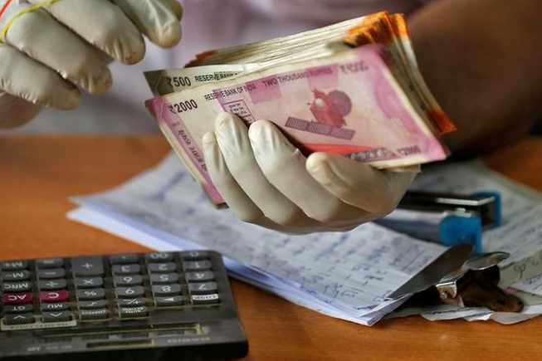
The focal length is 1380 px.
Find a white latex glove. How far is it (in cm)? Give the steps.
Position in the image: (295, 181)
Edge pixels: (204, 154), (395, 206)
Size in the image = √((395 − 204)² + (206 − 154)²) = 198 px
True size ≈ 10.7 cm
Distance from the camera = focal length × true size ÷ size in the image = 1380 × 10.7 ÷ 198 = 74.6 cm
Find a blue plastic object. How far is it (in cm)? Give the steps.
Position in the image: (461, 231)
Edge pixels: (438, 226), (480, 235)
Size in the image = √((480 − 438)² + (235 − 226)²) = 43 px
True size ≈ 2.6 cm
Distance from the camera = focal length × true size ÷ size in the image = 1380 × 2.6 ÷ 43 = 83.4 cm
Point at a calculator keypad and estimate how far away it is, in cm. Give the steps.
Position in the image: (103, 287)
Edge pixels: (0, 297), (214, 279)
Size in the image = √((214 − 0)² + (297 − 279)²) = 215 px
True size ≈ 11.9 cm
Distance from the camera = focal length × true size ÷ size in the image = 1380 × 11.9 ÷ 215 = 76.4 cm
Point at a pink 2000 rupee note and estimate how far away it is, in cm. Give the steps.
Position in the image: (309, 112)
Edge pixels: (149, 109), (428, 119)
Size in the image = √((428 − 149)² + (119 − 109)²) = 279 px
True size ≈ 14.6 cm
Distance from the camera = focal length × true size ÷ size in the image = 1380 × 14.6 ÷ 279 = 72.2 cm
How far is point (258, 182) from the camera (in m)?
0.757
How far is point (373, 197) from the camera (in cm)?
73.6
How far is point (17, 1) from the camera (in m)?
0.809
